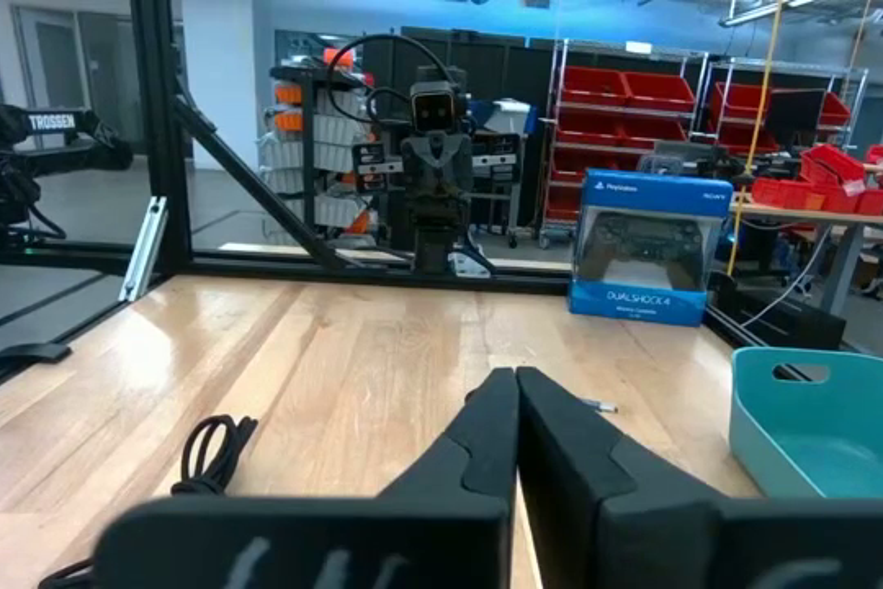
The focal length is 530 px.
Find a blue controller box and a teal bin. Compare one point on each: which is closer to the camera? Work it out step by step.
Blue controller box: at (654, 246), depth ≈ 65.6 cm
Teal bin: at (859, 427), depth ≈ 42.1 cm
Depths: 42.1 < 65.6
Answer: teal bin
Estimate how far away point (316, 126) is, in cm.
239.0
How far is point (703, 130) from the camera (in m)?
3.840
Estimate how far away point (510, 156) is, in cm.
57.9
